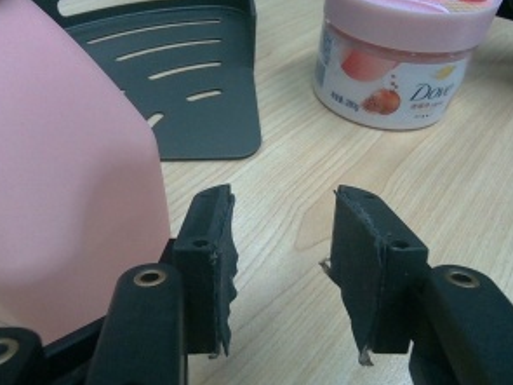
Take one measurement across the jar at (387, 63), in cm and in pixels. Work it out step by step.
Physical span ≈ 8.8 cm
Opposite edges: (317, 63), (466, 63)
Apparent span = 466 - 317 = 149 px
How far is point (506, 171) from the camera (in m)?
0.215
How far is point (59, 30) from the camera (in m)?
0.096
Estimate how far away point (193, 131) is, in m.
0.228
